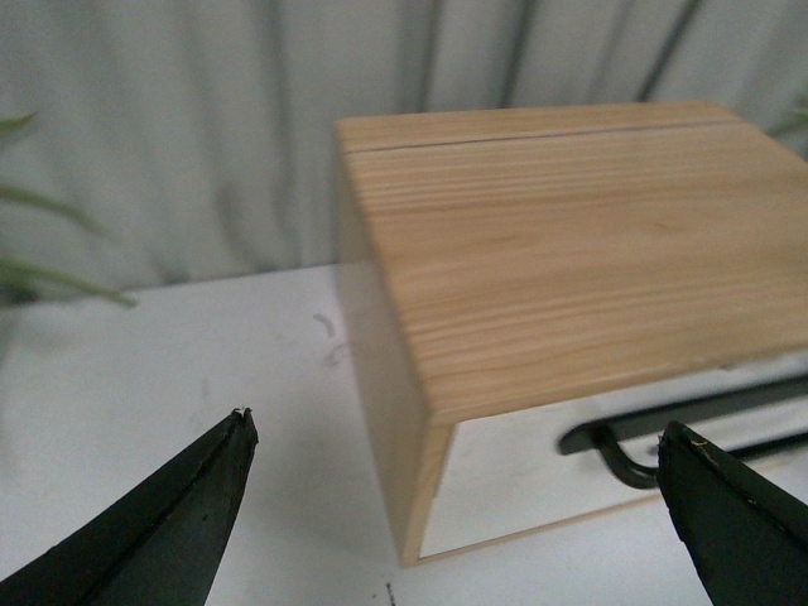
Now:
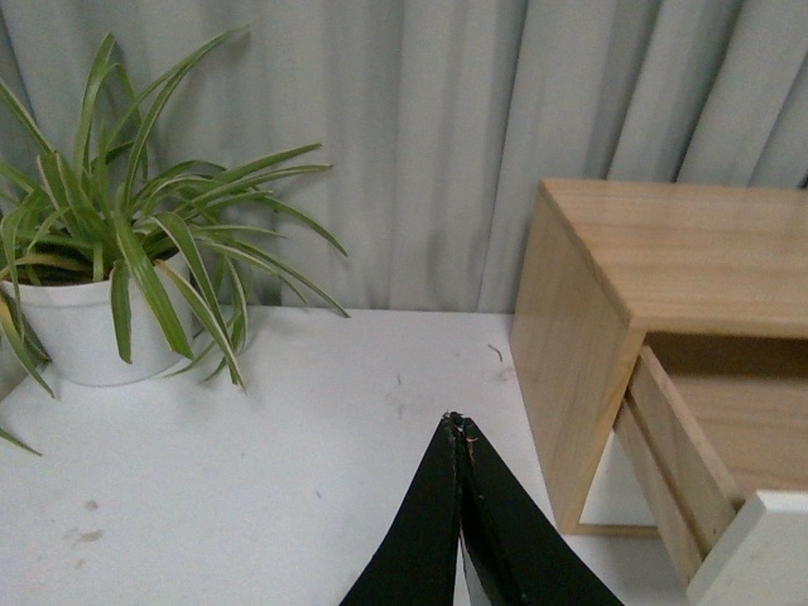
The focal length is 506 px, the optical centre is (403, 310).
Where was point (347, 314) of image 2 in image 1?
[134, 301]
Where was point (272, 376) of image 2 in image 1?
[30, 422]
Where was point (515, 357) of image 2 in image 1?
[347, 327]
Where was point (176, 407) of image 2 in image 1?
out of view
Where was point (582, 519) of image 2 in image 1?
[422, 554]
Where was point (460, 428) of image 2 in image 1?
on the gripper
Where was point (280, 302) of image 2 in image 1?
[36, 296]
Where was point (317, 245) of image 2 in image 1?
[58, 225]
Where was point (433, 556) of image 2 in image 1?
on the gripper
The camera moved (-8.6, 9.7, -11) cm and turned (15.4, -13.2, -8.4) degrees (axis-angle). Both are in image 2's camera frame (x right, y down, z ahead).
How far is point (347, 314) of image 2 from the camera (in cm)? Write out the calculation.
In image 1: (134, 301)
Lens distortion: small
Without the rotation = (134, 301) rotated by (-15.4, 13.2, 8.4) degrees = (260, 405)
Shift in y = 405 - 314 = 91 px
Pixels from centre = 405 - 310 = 95 px
Depth = (focal length · move down - pixels from centre · move ahead) / shift = (506 · 9.7 - 95 · (-11)) / 91 = (4908.2 - (-1045)) / 91 = 5953.2 / 91 = 65.4 cm
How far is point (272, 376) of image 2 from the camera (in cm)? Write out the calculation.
In image 1: (30, 422)
Lens distortion: small
Without the rotation = (30, 422) rotated by (-15.4, 13.2, 8.4) degrees = (145, 504)
Shift in y = 504 - 376 = 128 px
Pixels from centre = 504 - 310 = 194 px
Depth = (focal length · move down - pixels from centre · move ahead) / shift = (506 · 9.7 - 194 · (-11)) / 128 = (4908.2 - (-2134)) / 128 = 7042.2 / 128 = 55.0 cm
